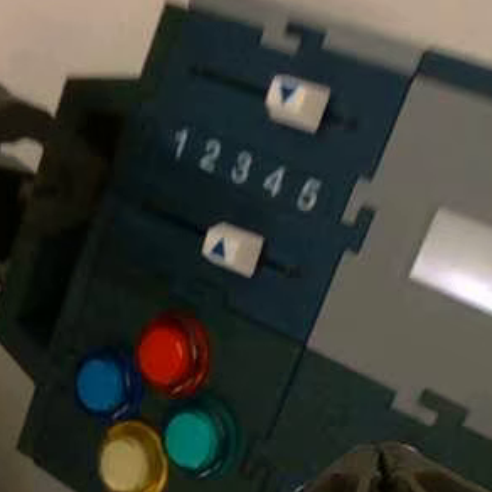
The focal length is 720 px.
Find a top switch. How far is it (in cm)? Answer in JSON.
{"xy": [297, 100], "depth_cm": 24.2}
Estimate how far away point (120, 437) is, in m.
0.284
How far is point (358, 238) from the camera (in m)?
0.251
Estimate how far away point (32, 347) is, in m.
0.310
